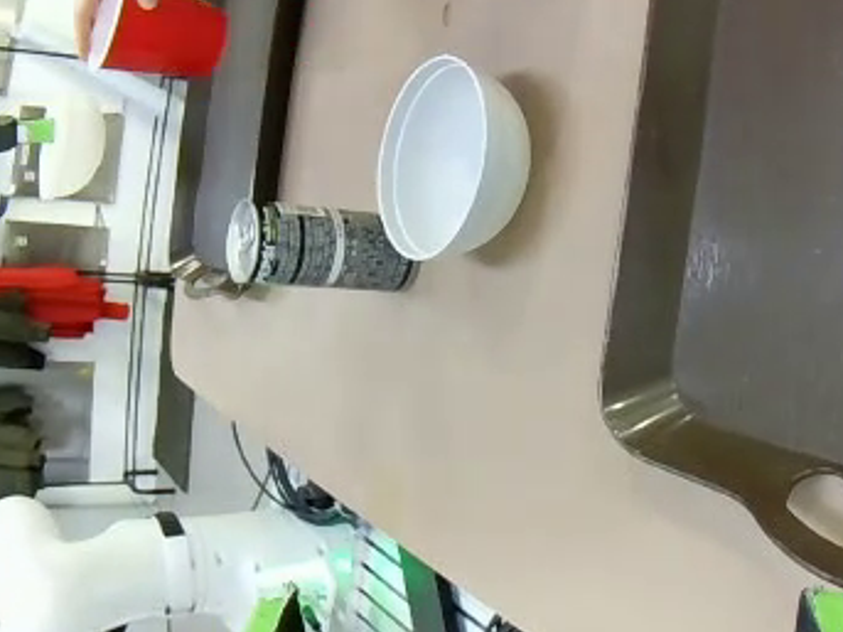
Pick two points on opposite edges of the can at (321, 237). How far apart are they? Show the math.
Real size ≈ 4.7 cm
Edges: (320, 286), (323, 210)
Size in the image = √((323 - 320)² + (286 - 210)²) = 76 px
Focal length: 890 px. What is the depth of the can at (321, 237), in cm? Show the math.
Depth = focal length × real size / size in the image = 890 × 4.7 / 76 = 55.0 cm
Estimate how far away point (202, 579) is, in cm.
90.7
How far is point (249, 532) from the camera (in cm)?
96.0
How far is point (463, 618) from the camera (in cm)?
79.8
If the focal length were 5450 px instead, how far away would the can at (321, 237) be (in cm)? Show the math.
Depth = focal length × real size / size in the image = 5450 × 4.7 / 76 = 337.0 cm
